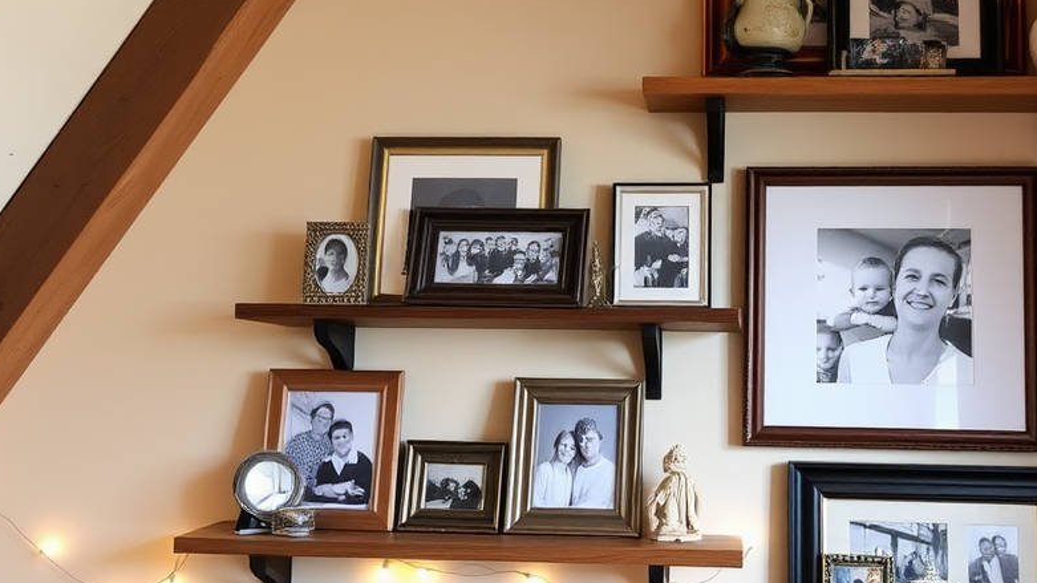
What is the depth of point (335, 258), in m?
2.52
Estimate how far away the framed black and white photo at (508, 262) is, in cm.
251.2
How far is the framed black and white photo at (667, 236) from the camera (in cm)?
251.6
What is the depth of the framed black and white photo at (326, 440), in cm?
254.7
